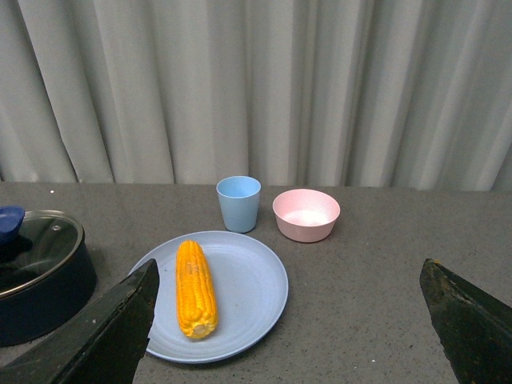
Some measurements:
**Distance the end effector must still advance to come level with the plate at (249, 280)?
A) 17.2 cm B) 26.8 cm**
B

